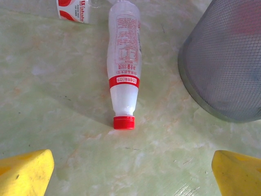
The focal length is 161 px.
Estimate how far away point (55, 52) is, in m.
0.265
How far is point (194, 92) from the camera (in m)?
0.287
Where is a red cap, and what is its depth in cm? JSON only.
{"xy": [123, 122], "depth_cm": 22.0}
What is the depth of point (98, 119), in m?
0.240
